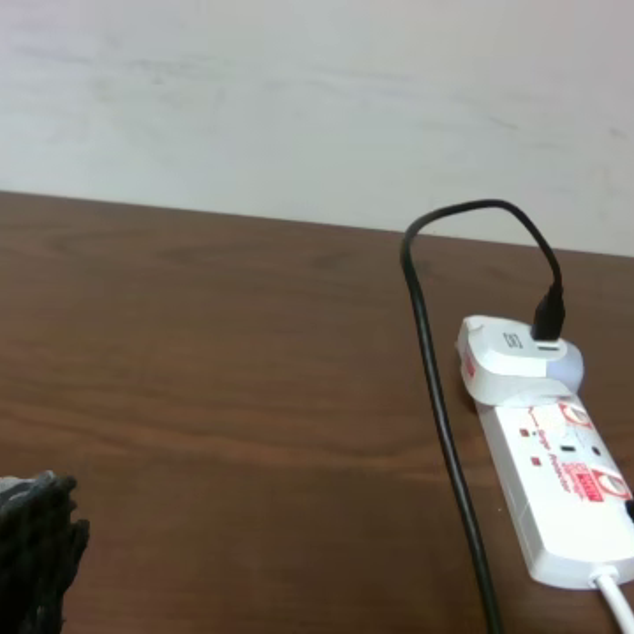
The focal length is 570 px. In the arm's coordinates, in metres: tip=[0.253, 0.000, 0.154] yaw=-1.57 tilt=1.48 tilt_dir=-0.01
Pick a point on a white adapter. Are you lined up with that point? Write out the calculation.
White adapter: pixel (566, 486)
Where the gripper would land if it went straight down: below the image
Offset right in the image ≈ 0.130 m
Offset up in the image ≈ 0.151 m
Image right, in the arm's axes = (cos(yaw), sin(yaw)) = (cos(-1.57), sin(-1.57)) = (0.001, -1.000)
Image up, in the arm's axes = (-sin(yaw), cos(yaw)) = (1.000, 0.001)
Move = offset right × image right + offset up × image up = 0.130 × (0.001, -1.000) + 0.151 × (1.000, 0.001) = (0.151, -0.130) m
Goal = tip + move = (0.253, 0.000) + (0.151, -0.130) = (0.404, -0.130) m
Distance to move = √(0.151² + (-0.130)²) = 0.199 m
Lined up (within 0.02 m)? 0.199 ≥ 0.02, so no
